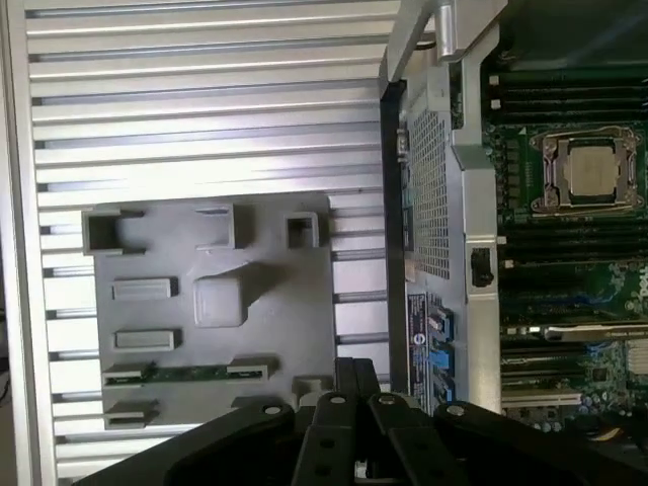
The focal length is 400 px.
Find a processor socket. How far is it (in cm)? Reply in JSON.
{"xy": [590, 164], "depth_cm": 34.5}
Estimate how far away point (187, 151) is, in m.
0.371
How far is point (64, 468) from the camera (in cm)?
37.4
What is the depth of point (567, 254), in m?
0.350
